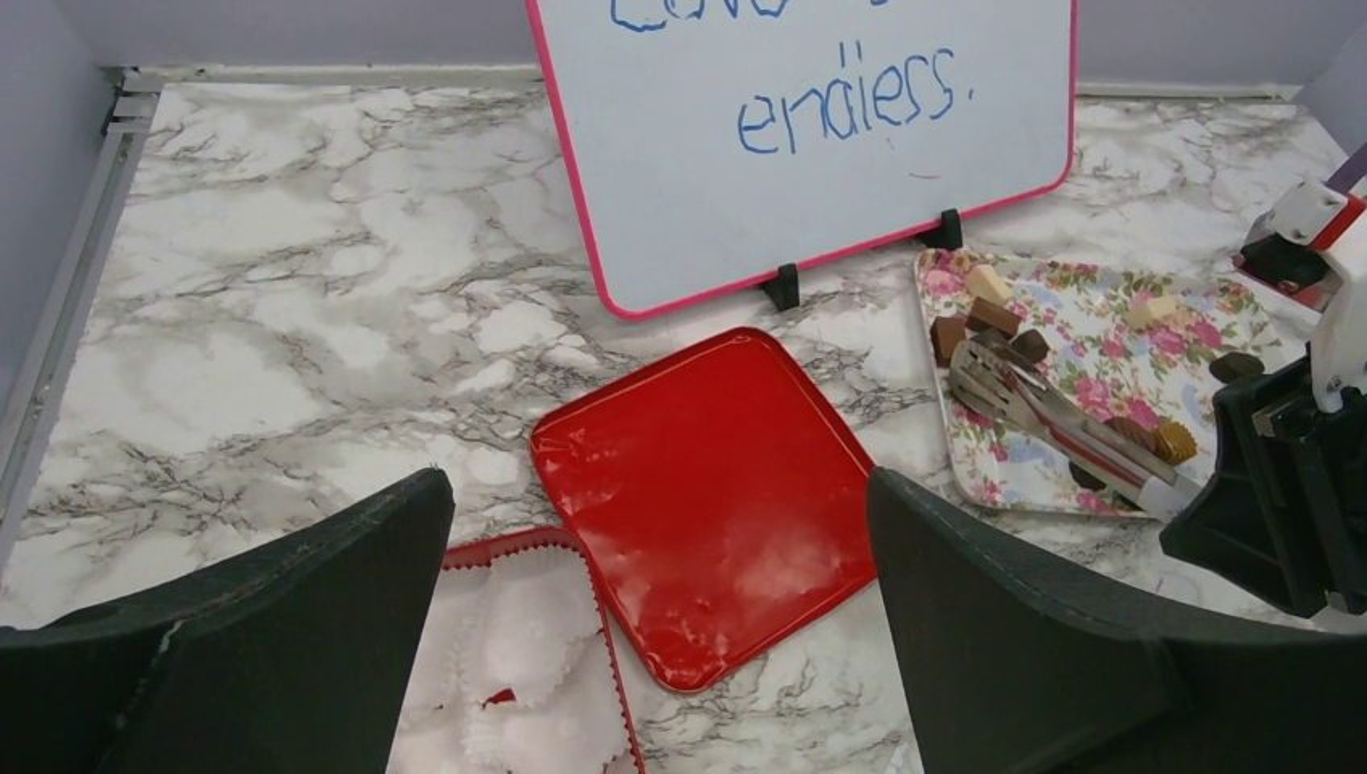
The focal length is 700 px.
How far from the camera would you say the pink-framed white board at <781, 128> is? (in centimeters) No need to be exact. around 46 centimeters
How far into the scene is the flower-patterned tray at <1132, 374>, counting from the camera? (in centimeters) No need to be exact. around 52 centimeters
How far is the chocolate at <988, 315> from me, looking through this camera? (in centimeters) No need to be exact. around 51 centimeters
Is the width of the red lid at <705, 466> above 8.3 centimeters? yes
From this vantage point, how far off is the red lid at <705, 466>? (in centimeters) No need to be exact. around 43 centimeters
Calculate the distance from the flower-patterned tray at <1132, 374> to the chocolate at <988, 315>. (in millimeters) around 122 millimeters
